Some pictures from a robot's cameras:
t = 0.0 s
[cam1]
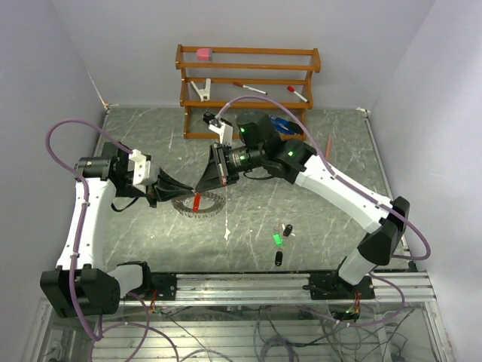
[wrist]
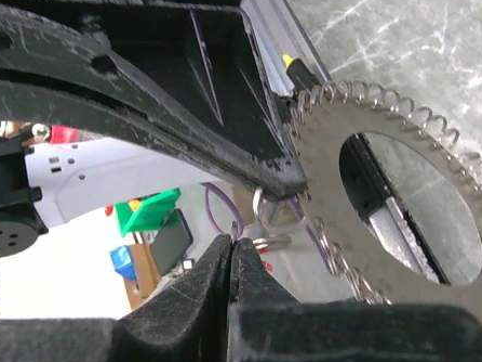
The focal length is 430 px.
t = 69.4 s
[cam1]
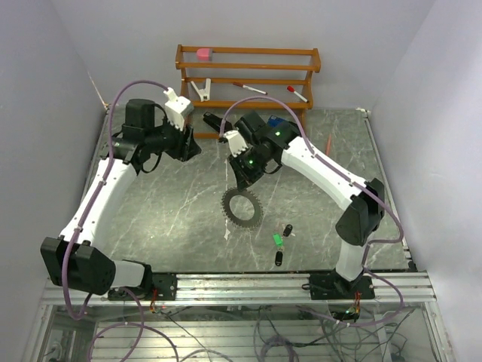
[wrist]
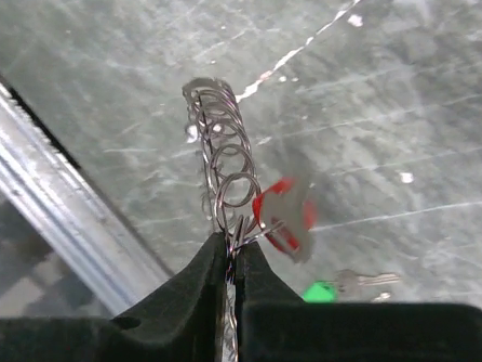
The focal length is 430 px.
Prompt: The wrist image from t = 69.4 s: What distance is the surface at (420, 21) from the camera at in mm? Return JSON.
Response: {"answer_mm": 257}

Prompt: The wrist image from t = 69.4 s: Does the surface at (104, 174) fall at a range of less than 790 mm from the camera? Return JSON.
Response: {"answer": true}

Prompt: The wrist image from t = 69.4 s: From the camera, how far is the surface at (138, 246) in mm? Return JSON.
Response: {"answer_mm": 404}

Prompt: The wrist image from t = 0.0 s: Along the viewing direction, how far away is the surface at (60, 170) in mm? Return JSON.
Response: {"answer_mm": 370}

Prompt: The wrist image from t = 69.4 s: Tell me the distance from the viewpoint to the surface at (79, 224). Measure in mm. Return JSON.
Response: {"answer_mm": 415}

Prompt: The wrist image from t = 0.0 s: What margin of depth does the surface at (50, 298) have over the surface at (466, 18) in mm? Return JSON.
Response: {"answer_mm": 2076}

